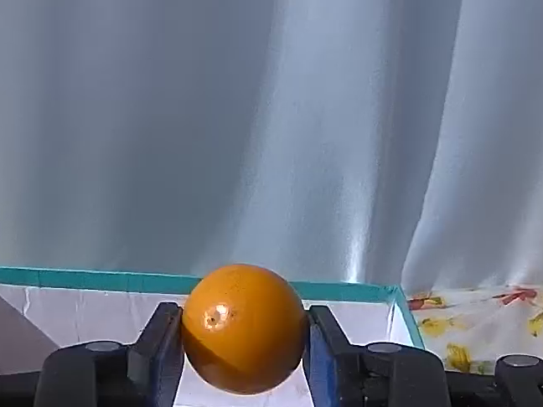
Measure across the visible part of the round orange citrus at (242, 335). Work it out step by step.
Real size ~ 2.7 cm
Edges: (237, 394), (249, 265)
Apparent size = sqrt((249 - 237)**2 + (394 - 265)**2) = 130 px
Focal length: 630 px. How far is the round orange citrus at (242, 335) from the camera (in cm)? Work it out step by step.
Distance = focal length * real size / apparent size = 630 * 2.7 / 130 = 13.1 cm
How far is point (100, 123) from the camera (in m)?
0.43
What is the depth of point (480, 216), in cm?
49.4
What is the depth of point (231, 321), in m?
0.12
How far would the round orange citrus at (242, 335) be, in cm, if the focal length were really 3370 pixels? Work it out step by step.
Distance = focal length * real size / apparent size = 3370 * 2.7 / 130 = 70.0 cm
